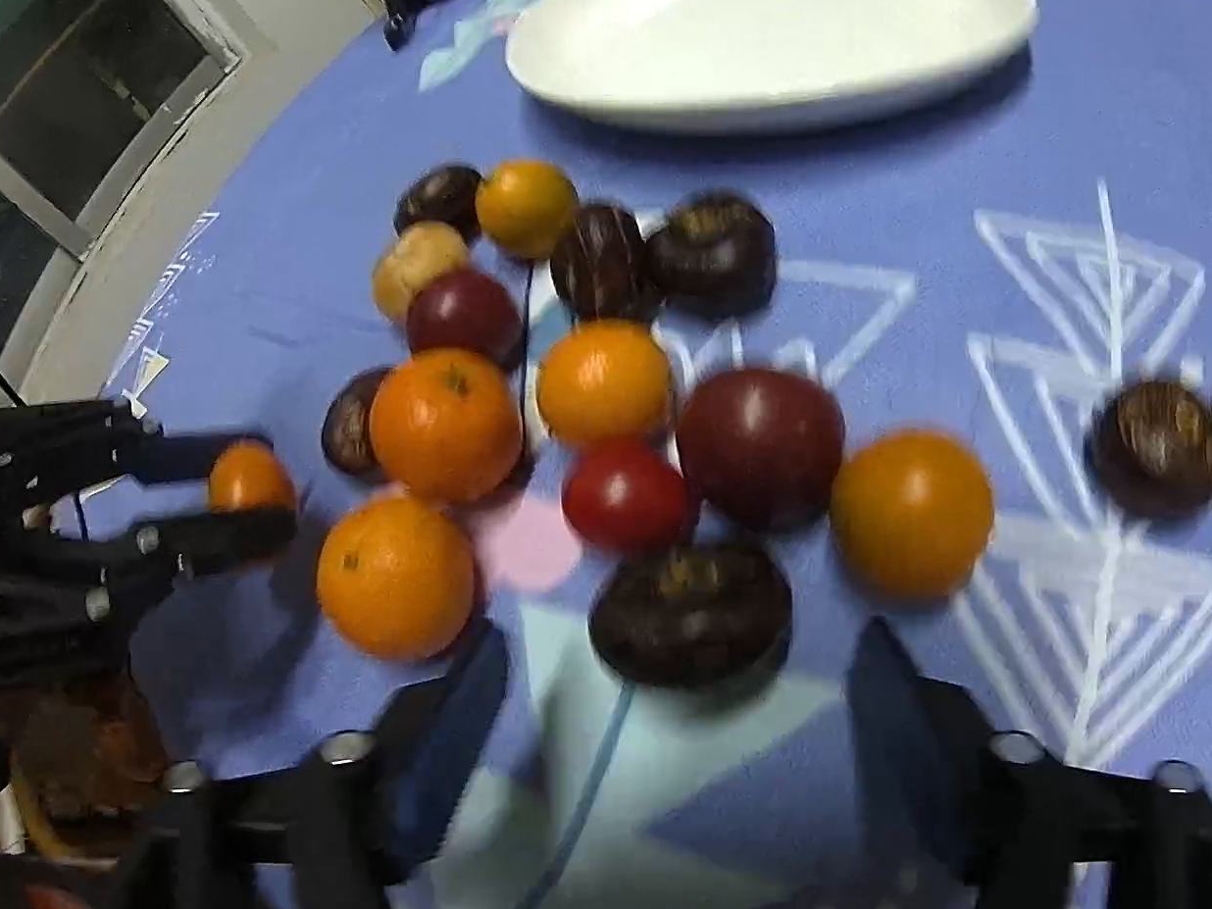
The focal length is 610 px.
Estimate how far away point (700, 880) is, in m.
0.117
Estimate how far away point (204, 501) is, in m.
0.220
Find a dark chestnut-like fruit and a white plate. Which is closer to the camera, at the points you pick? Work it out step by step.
Dark chestnut-like fruit: at (711, 262), depth ≈ 16.5 cm
White plate: at (792, 14), depth ≈ 23.4 cm
Comparison: 16.5 < 23.4
Closer: dark chestnut-like fruit
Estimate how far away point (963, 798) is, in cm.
6.5
